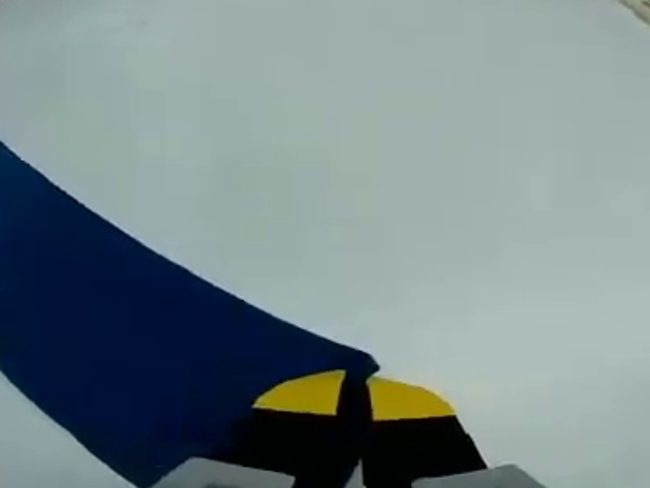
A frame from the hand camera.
- Estimate the camera's range to pixel 162,96. Answer in m.
- 0.217 m.
- Which has more distance from the camera: pixel 385,18 or pixel 354,281?
- Pixel 385,18.
- Is pixel 506,473 nearer to the camera than pixel 534,215, or the other way round?
- Pixel 506,473.
